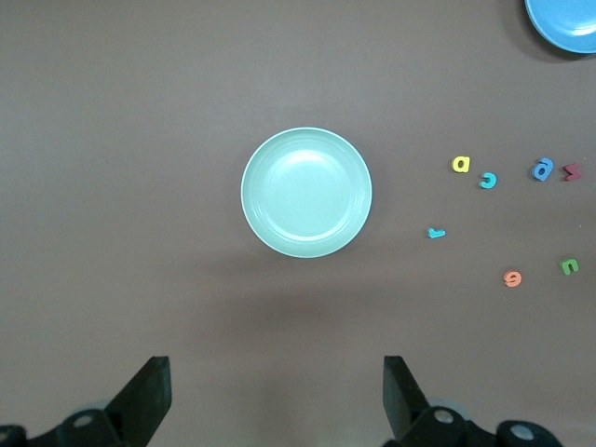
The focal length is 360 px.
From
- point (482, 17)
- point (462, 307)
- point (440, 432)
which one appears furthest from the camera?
point (462, 307)

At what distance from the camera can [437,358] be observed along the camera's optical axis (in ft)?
2.022

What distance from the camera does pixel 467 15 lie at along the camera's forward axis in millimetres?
527

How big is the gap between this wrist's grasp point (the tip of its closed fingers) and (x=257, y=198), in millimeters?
413

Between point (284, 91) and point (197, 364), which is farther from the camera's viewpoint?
point (197, 364)

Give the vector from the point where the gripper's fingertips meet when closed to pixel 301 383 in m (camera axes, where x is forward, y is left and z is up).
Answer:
(0.458, -0.011, -0.207)

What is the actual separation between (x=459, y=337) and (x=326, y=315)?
0.231 metres

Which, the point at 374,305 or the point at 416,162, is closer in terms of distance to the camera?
the point at 416,162

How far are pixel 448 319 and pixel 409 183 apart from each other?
24.0 cm

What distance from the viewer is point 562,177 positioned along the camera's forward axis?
1.861 feet

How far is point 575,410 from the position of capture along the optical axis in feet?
2.079

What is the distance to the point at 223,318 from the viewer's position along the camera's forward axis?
602mm

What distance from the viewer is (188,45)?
53.2 centimetres

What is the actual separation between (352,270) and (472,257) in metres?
0.198

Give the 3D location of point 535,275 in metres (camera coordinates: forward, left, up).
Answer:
(0.594, -0.390, -0.079)

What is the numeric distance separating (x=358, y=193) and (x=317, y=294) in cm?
17.9

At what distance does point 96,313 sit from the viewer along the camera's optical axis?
59.9 centimetres

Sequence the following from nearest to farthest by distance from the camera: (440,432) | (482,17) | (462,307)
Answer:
(440,432) → (482,17) → (462,307)

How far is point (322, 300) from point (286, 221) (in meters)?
0.146

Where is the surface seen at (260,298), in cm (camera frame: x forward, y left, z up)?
(59.7, 6.7, -11.7)

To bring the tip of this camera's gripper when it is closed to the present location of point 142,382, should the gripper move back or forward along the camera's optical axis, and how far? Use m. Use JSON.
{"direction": "back", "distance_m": 0.038}

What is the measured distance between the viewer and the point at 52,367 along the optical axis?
61.5 cm

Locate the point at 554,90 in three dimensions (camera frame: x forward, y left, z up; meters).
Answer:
(0.545, -0.387, 0.209)

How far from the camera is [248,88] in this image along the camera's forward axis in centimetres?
54.3

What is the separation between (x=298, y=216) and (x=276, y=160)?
93mm

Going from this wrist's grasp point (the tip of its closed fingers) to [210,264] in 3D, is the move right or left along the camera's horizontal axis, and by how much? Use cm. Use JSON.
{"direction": "left", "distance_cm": 13.6}
